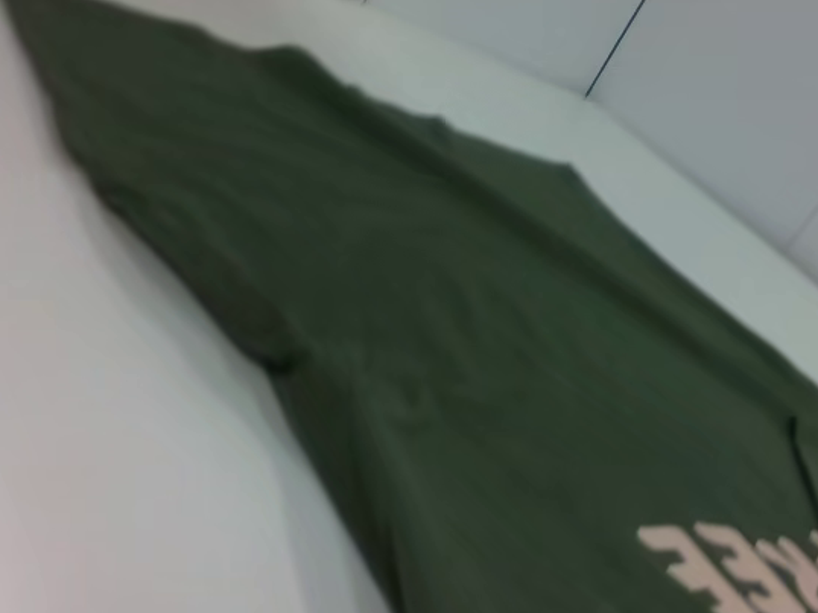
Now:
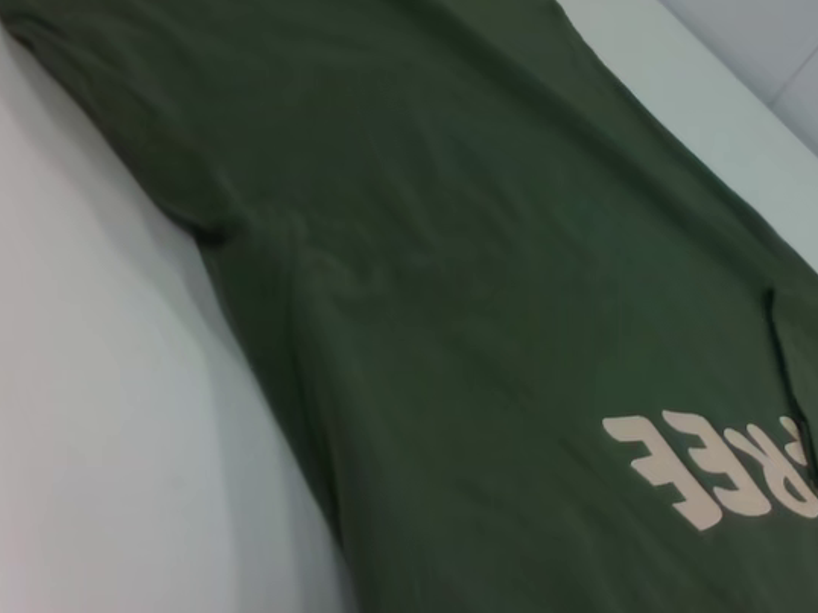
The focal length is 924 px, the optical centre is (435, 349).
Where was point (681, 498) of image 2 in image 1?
[718, 601]
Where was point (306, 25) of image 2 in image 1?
[353, 193]
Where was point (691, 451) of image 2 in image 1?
[725, 559]
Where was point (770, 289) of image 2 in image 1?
[792, 418]
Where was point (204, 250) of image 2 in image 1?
[274, 377]
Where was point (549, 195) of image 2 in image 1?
[576, 332]
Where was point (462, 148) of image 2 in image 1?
[495, 292]
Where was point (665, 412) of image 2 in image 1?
[698, 524]
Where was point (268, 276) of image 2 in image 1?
[331, 397]
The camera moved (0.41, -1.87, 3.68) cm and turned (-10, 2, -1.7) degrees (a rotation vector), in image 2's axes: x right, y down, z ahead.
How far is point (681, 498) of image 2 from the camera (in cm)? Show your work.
Same point in image 1: (718, 601)
Lens distortion: small
Corrected for the turn = (718, 601) rotated by (10, -2, 1.7) degrees = (670, 440)
Disparity in y = 440 - 498 = -58 px
Pixels from centre = 440 - 349 = 91 px
Depth = (focal length · move down - pixels from centre · move ahead) / disparity = (924 · (-1.87) - 91 · 3.68) / (-58) = (-1727.88 - 334.88) / (-58) = -2062.76 / (-58) = 35.6 cm
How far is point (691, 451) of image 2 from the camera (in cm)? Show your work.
Same point in image 1: (725, 559)
Lens distortion: small
Corrected for the turn = (725, 559) rotated by (10, -2, 1.7) degrees = (680, 401)
Disparity in y = 401 - 451 = -50 px
Pixels from centre = 401 - 349 = 52 px
Depth = (focal length · move down - pixels from centre · move ahead) / disparity = (924 · (-1.87) - 52 · 3.68) / (-50) = (-1727.88 - 191.36) / (-50) = -1919.24 / (-50) = 38.4 cm
